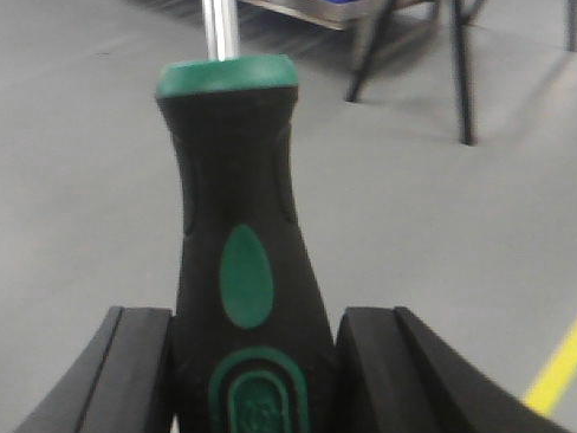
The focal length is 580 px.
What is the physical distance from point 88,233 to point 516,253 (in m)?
1.307

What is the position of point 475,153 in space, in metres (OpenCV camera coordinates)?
(0.674, -0.230, 2.148)

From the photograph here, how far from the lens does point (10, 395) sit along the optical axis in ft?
4.636

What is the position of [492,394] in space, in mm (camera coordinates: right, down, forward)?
(28, 25, 84)

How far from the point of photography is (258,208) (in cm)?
9.8

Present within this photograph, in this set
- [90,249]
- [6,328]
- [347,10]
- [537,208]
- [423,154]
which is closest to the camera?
[6,328]

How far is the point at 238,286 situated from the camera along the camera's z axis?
0.316 feet

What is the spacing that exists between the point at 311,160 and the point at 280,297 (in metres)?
2.051

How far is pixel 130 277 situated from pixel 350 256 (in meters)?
0.650

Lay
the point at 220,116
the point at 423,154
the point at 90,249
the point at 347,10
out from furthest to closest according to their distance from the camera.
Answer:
the point at 347,10
the point at 423,154
the point at 90,249
the point at 220,116

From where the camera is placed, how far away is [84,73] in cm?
270.5

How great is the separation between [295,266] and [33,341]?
1614 mm

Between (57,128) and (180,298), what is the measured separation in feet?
8.052

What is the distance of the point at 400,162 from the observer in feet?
6.930

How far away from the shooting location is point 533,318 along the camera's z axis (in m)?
1.580

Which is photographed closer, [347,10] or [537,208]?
[537,208]

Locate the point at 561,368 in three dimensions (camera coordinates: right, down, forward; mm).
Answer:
(653, 365, 1470)

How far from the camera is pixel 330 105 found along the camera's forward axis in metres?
2.435

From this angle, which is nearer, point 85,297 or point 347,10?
point 85,297

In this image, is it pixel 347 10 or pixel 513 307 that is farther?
pixel 347 10

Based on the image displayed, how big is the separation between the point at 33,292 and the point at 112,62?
1501 millimetres

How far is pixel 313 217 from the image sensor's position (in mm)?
1895

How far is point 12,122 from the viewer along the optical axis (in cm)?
238.2
